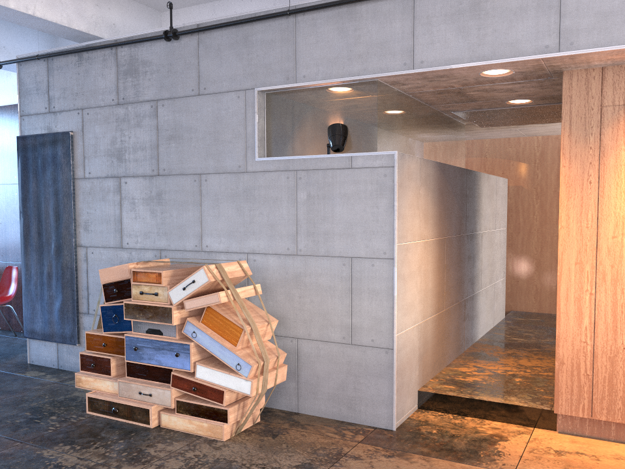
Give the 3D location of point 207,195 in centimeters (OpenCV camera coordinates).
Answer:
(-94, -35, 521)

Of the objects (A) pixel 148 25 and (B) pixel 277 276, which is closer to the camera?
(B) pixel 277 276

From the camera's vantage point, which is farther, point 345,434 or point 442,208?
point 442,208

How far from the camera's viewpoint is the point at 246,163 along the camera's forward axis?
16.4 feet

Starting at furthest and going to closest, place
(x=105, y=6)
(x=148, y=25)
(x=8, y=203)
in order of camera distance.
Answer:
(x=8, y=203) → (x=148, y=25) → (x=105, y=6)

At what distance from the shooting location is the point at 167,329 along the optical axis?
4.58 meters

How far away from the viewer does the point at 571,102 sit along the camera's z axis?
4.14 m

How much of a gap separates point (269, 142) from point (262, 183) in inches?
14.4

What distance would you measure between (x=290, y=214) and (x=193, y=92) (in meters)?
1.48

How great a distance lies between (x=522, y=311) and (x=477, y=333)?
7.39ft

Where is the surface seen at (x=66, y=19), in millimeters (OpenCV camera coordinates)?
(-2348, -2052, 5694)

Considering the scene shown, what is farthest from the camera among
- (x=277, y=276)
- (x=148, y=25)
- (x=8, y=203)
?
(x=8, y=203)

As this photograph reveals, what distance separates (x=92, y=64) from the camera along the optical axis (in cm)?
586

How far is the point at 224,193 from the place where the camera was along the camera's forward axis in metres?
5.12

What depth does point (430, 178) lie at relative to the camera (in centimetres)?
504

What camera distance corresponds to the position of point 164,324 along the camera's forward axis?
459cm

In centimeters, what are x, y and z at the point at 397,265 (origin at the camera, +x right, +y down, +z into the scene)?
(66, 24, 440)

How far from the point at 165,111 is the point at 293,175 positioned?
1516 millimetres

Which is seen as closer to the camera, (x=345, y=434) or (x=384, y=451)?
(x=384, y=451)

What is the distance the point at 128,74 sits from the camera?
221 inches

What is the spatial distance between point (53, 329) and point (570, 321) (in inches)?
202

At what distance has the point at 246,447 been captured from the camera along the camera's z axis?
4.13 meters

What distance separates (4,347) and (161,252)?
327 centimetres
